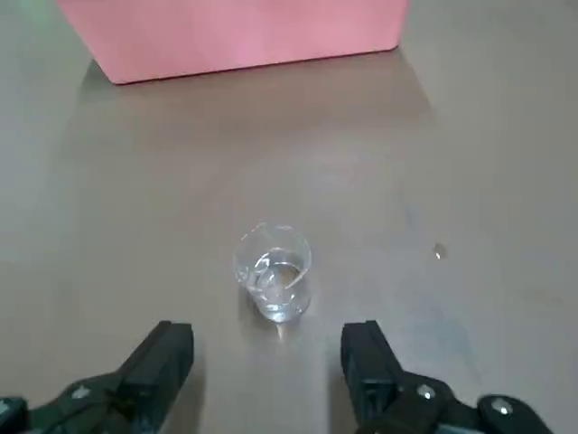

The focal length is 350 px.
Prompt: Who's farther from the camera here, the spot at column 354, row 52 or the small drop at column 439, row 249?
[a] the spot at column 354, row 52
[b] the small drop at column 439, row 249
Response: a

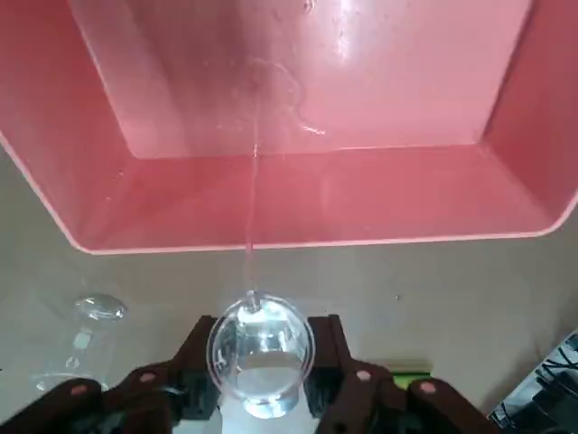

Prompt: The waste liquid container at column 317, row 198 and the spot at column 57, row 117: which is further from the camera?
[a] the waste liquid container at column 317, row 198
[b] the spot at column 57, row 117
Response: a

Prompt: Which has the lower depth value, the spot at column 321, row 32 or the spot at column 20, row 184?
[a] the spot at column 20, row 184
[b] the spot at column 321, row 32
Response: b

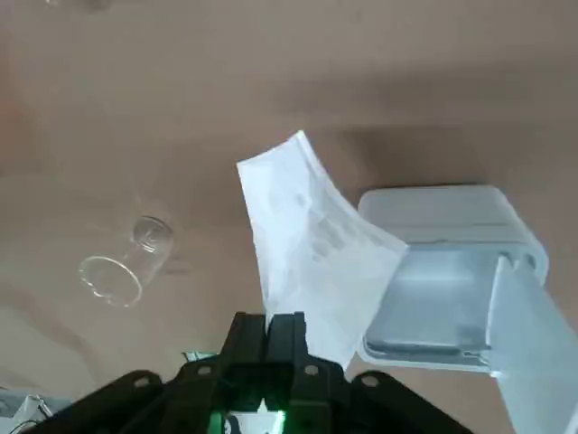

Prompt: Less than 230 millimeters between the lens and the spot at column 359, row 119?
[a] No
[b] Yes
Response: a

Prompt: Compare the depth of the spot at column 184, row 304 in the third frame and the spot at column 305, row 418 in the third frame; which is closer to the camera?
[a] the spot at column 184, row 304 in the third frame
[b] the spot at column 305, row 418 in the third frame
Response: b

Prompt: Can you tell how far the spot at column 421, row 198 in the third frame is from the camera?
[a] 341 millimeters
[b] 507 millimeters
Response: a

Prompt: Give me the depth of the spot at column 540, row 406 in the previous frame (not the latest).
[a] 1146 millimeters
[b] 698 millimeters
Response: b

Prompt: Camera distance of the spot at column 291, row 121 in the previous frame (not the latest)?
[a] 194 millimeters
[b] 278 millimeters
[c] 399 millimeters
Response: b

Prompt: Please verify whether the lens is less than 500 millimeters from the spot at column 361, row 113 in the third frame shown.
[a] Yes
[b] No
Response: a

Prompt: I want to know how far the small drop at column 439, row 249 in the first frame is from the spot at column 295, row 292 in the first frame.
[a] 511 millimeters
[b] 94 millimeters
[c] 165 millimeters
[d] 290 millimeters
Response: b

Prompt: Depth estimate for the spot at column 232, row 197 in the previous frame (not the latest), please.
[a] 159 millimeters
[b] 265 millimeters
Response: b

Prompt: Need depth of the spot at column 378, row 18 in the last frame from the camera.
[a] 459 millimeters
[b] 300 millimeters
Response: b

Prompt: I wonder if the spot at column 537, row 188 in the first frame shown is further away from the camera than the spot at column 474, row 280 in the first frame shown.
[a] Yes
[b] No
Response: a

